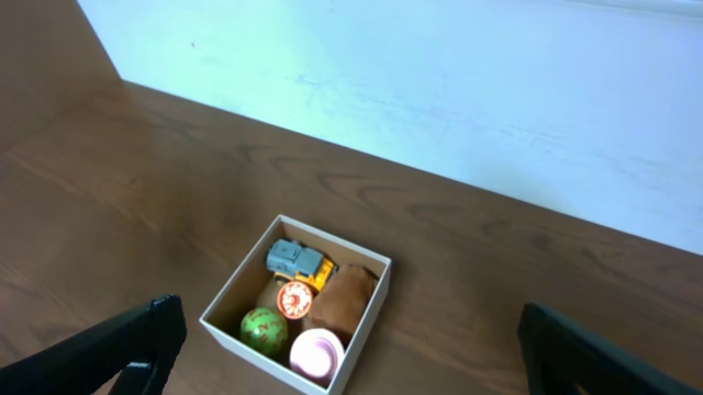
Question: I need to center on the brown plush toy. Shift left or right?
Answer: left

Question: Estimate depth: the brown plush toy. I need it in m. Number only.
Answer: 0.471

